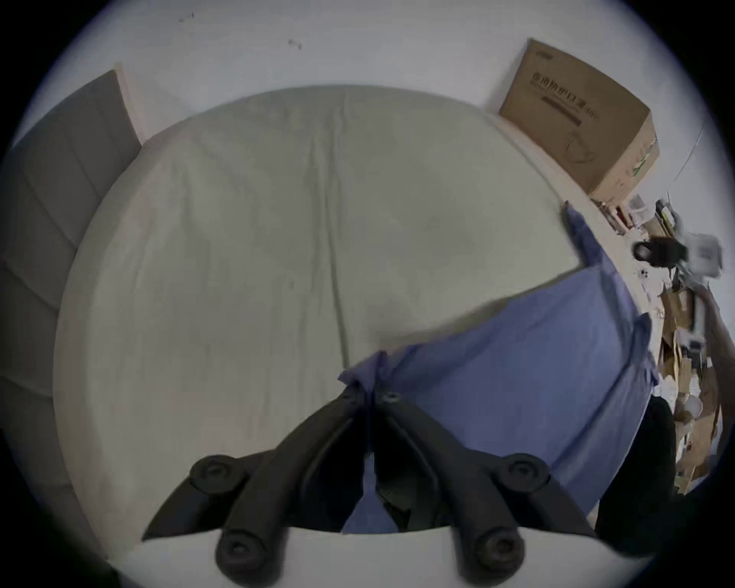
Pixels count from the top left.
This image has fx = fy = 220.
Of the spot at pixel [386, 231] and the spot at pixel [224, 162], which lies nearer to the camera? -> The nearer one is the spot at pixel [386, 231].
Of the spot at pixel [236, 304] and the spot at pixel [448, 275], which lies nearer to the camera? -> The nearer one is the spot at pixel [236, 304].
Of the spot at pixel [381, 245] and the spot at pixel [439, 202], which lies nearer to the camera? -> The nearer one is the spot at pixel [381, 245].
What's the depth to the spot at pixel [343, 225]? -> I'd estimate 7.5 in.
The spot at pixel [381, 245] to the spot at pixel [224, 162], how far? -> roughly 10.4 in
